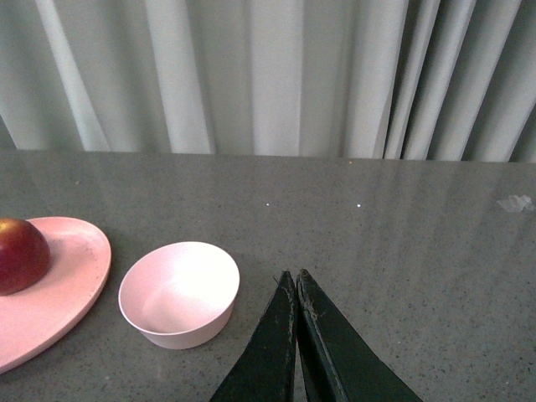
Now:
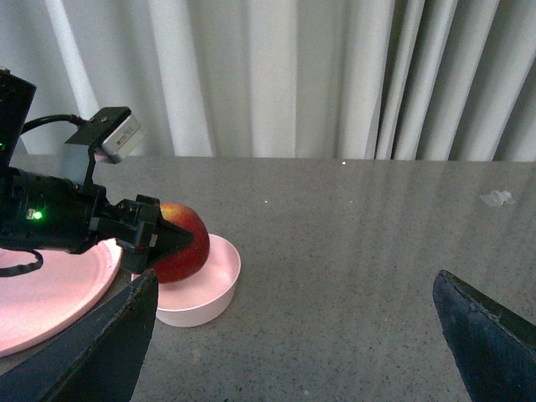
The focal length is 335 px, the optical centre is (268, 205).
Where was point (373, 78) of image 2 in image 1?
[385, 73]
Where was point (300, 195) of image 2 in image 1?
[304, 198]
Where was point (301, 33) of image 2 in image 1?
[308, 24]
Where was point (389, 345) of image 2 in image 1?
[403, 373]
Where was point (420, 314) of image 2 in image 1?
[436, 336]
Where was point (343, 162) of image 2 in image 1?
[350, 162]
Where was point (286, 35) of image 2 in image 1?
[290, 25]
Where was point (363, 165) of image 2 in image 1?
[371, 165]
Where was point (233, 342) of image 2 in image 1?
[230, 368]
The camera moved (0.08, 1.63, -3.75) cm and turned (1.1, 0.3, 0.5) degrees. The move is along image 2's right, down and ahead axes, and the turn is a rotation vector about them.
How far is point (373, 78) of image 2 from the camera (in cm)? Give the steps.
In image 1: (385, 73)
Lens distortion: small
Without the rotation = (385, 73) rotated by (-1.1, -0.3, -0.5) degrees = (381, 80)
Shift in x = 381 - 373 = 8 px, too small to triangulate
Estimated depth ≈ 59.3 cm
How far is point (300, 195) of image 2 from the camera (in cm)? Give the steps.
In image 1: (304, 198)
Lens distortion: small
Without the rotation = (304, 198) rotated by (-1.1, -0.3, -0.5) degrees = (302, 204)
Shift in y = 204 - 195 = 9 px, too small to triangulate
Estimated depth ≈ 59.7 cm
